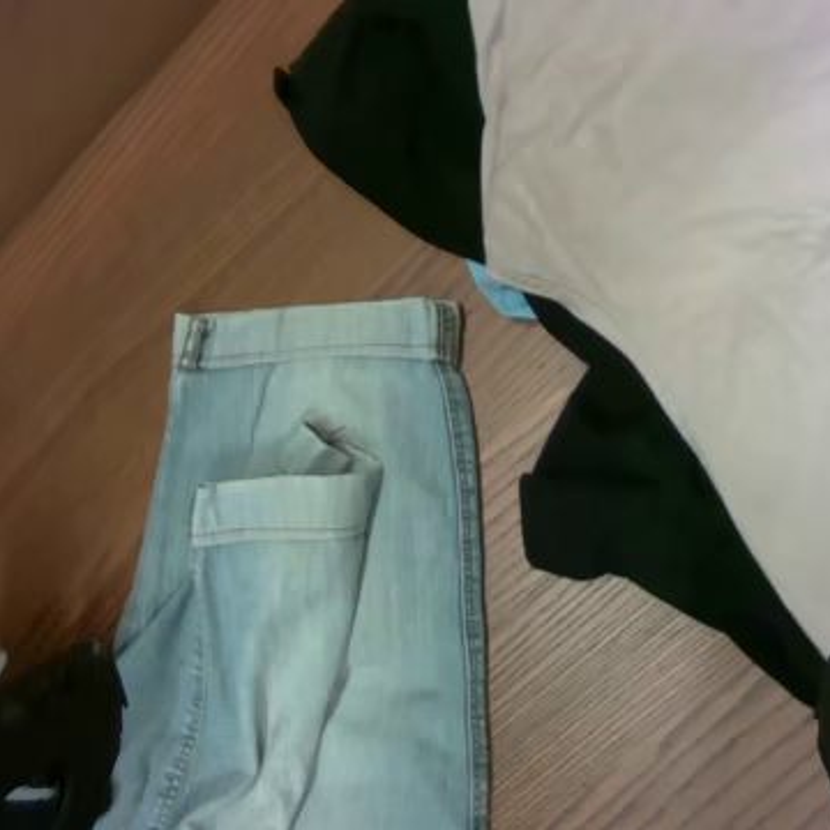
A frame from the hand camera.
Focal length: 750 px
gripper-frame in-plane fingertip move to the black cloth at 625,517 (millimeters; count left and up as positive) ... [-71, -117]
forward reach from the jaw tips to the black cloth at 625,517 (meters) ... 0.223
